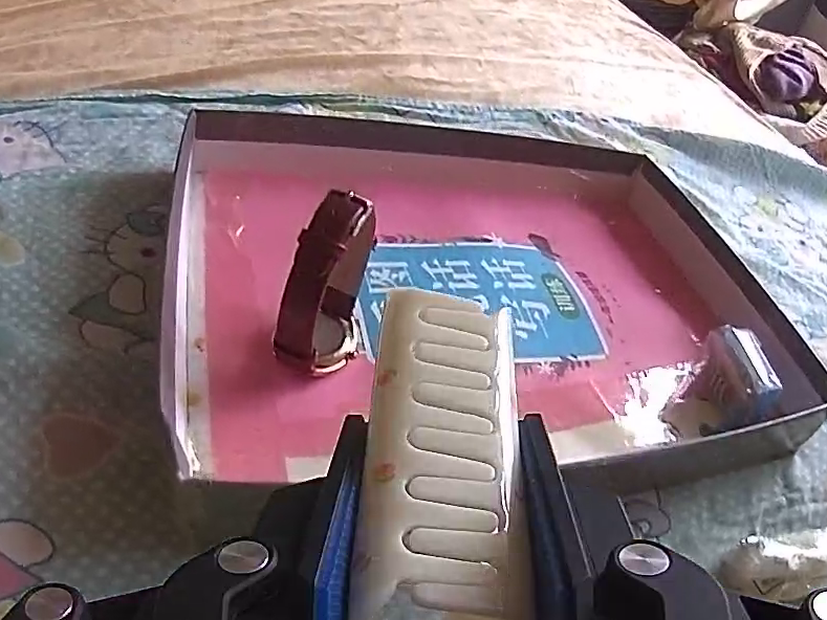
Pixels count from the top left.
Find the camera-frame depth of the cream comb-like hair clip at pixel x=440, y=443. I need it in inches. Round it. The cream comb-like hair clip at pixel x=440, y=443 appears at a camera distance of 4 in.
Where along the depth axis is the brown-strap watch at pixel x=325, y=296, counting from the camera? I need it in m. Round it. The distance from the camera to the brown-strap watch at pixel x=325, y=296 is 0.24 m.
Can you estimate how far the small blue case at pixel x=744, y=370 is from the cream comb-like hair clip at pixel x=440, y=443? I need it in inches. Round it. The Euclidean distance from the cream comb-like hair clip at pixel x=440, y=443 to the small blue case at pixel x=744, y=370 measures 9 in.
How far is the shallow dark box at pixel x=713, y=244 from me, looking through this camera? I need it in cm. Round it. The range from the camera to the shallow dark box at pixel x=713, y=244 is 37 cm.
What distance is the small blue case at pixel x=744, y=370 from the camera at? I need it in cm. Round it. The small blue case at pixel x=744, y=370 sits 28 cm from the camera.
